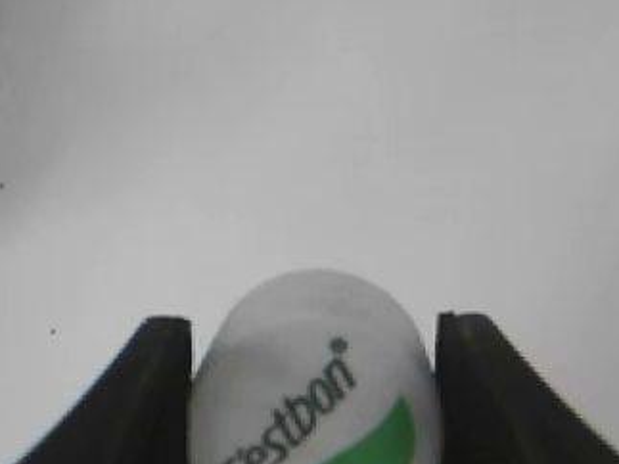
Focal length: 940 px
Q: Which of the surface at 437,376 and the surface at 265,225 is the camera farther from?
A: surface at 265,225
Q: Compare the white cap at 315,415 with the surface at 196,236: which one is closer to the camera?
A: white cap at 315,415
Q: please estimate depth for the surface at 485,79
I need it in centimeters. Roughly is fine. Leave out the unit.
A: 33
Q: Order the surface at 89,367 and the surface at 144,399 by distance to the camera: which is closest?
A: surface at 144,399
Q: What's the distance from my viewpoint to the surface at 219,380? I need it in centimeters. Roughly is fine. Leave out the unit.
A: 11
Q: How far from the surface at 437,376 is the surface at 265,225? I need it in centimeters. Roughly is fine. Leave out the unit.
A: 23
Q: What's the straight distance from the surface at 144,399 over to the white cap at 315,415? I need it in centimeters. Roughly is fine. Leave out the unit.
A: 2
